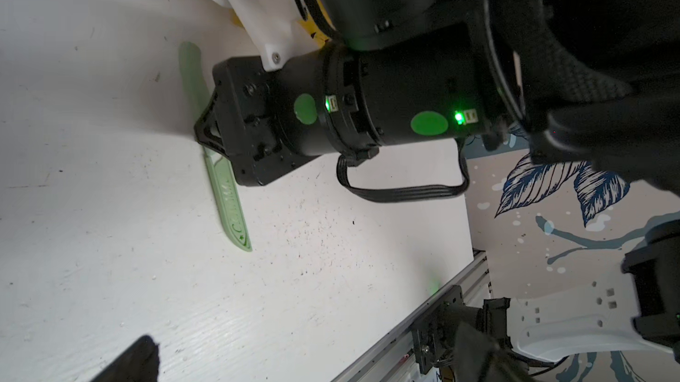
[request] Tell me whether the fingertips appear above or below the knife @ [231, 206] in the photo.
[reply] below
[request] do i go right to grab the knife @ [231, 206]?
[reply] no
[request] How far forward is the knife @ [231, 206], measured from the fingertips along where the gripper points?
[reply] 166 mm
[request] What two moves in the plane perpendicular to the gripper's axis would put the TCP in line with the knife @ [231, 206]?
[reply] left: 66 mm; down: 61 mm
